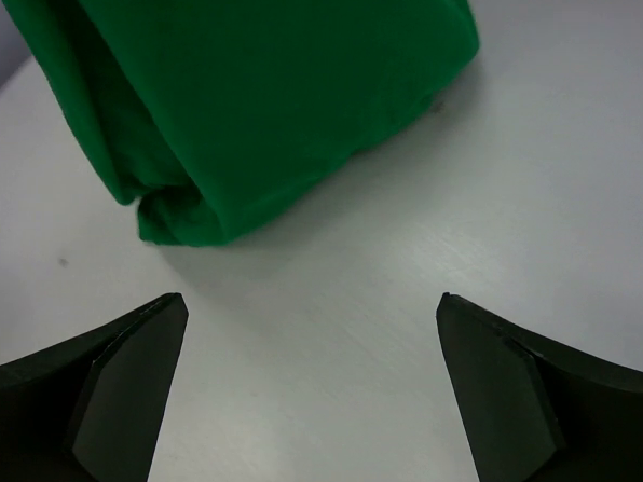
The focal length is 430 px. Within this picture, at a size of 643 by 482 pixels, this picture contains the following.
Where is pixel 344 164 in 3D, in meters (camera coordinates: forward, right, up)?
(0.332, 0.018, 0.060)

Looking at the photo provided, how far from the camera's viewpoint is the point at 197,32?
0.209 m

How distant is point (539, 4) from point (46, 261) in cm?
48.3

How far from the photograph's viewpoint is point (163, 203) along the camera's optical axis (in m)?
0.337

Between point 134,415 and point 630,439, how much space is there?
0.341 ft

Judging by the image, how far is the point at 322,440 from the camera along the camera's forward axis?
0.266 metres

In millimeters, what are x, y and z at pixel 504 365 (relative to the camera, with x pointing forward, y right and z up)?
(97, 41, -28)

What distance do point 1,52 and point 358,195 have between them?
1.734ft

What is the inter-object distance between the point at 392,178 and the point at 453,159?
45 millimetres

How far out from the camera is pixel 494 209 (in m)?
0.284

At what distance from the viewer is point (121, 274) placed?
0.364 meters

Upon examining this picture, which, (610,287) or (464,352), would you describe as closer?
(464,352)

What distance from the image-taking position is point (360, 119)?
281 mm

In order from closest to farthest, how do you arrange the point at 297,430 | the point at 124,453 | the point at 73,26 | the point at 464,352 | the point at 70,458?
the point at 70,458 < the point at 124,453 < the point at 464,352 < the point at 73,26 < the point at 297,430

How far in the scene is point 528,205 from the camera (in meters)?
0.279

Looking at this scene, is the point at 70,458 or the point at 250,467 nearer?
the point at 70,458

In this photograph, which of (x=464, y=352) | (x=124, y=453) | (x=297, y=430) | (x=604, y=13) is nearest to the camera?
(x=124, y=453)

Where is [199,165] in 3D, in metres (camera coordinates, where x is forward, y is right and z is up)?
(0.256, -0.074, 0.046)

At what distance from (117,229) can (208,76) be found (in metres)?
0.220

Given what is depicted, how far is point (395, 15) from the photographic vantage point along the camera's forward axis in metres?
0.244

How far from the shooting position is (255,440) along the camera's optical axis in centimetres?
27.9

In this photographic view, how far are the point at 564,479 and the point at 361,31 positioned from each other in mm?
233

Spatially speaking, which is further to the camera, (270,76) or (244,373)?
(244,373)
